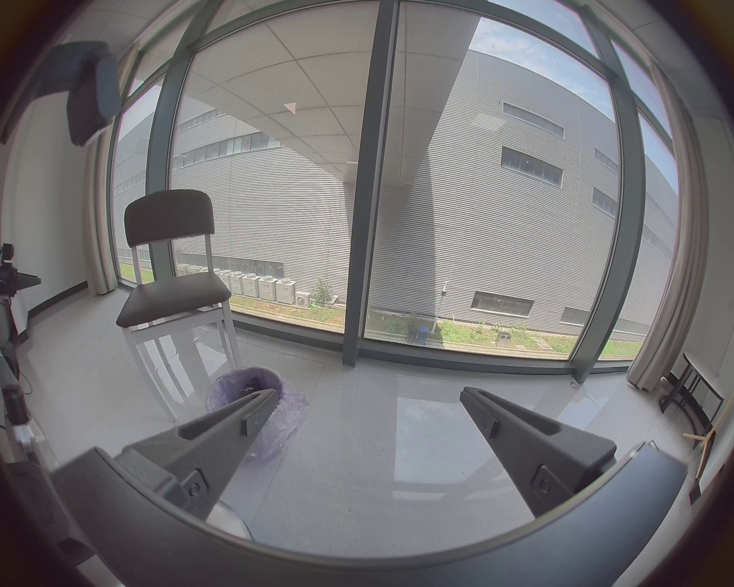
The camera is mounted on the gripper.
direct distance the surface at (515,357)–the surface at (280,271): 1403 millimeters
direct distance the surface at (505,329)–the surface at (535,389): 379 millimeters
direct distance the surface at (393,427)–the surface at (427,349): 472 millimeters
